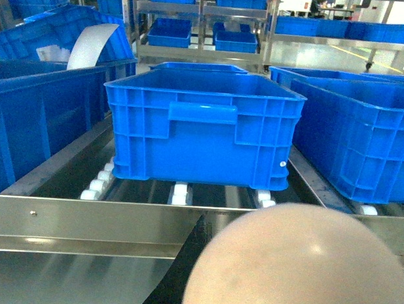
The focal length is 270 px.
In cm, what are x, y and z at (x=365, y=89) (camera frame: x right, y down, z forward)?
(46.9, -17.7, 74.7)

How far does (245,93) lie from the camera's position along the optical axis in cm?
77.9

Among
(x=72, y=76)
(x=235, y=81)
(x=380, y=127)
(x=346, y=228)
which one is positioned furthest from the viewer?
(x=235, y=81)

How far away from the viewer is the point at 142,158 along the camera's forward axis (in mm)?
445

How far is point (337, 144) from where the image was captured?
47.7 cm

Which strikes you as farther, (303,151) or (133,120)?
(303,151)

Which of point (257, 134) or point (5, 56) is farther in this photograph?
point (5, 56)

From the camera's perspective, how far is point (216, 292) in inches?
2.68

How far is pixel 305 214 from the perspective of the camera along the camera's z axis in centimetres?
8.0

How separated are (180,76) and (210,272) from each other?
2.509 ft

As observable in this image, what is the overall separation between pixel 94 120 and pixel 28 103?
294mm

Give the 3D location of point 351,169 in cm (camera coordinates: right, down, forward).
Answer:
(25.3, 3.0, 44.0)

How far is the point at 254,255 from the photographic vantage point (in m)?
0.070

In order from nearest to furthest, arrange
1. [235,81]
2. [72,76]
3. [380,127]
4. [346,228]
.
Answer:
[346,228] < [380,127] < [72,76] < [235,81]

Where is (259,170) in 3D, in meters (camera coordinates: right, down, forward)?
(0.097, 0.032, 0.448)

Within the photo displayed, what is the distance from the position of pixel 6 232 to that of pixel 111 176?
17.2 centimetres

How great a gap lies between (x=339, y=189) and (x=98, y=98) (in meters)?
0.635

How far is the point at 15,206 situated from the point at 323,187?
1.605 ft

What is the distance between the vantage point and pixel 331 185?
496 mm

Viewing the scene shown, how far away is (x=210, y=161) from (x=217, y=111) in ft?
0.308

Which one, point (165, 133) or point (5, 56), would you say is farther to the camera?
point (5, 56)

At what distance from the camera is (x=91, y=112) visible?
69.5 centimetres

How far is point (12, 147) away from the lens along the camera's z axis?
40.8cm
